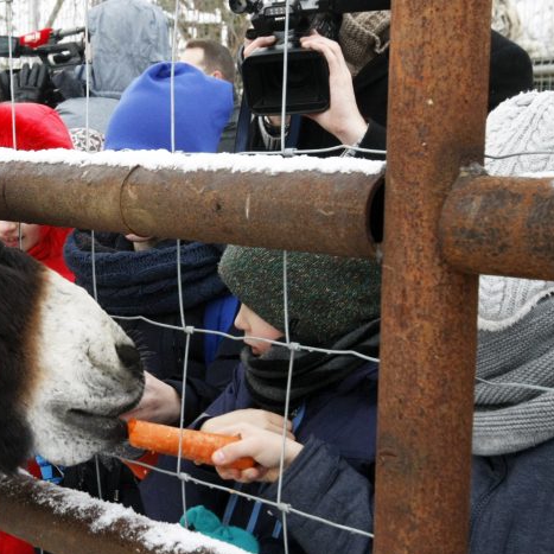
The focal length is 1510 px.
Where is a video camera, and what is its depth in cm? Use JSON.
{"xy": [40, 50], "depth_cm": 327.9}
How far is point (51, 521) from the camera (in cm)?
182.6
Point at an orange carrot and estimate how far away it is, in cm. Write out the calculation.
Pixel: (189, 443)
Edges: (128, 431), (254, 460)
Apparent size = √((254 - 128)² + (460 - 431)²) = 129 px
Actual size ≈ 15.1 cm
Distance from the camera = focal length × actual size / apparent size = 1510 × 15.1 / 129 = 176.8 cm
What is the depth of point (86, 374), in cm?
178.7
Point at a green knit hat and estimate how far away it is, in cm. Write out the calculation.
Pixel: (307, 291)
Edges: (220, 271), (379, 307)
Apparent size = √((379 - 220)² + (307 - 271)²) = 163 px
Actual size ≈ 19.5 cm
Distance from the camera = focal length × actual size / apparent size = 1510 × 19.5 / 163 = 180.6 cm
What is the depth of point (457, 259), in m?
1.334
